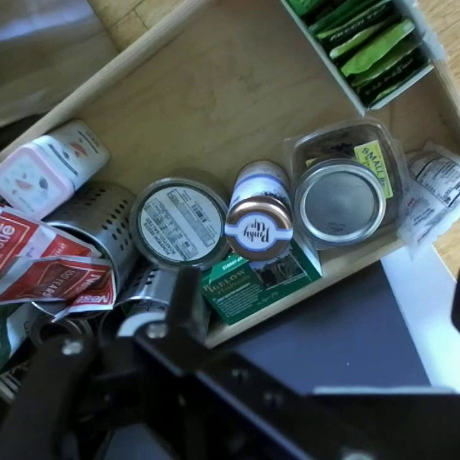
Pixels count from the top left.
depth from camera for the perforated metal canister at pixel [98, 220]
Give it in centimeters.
49.9 cm.

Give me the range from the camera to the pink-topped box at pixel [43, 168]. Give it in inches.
17.8 in.

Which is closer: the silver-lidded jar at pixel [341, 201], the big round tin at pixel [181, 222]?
The silver-lidded jar.

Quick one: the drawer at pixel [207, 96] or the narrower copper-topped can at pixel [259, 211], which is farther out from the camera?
The drawer.

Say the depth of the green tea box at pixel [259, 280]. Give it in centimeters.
53.4 cm.

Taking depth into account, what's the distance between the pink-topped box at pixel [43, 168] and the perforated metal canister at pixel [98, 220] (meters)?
0.079 m.

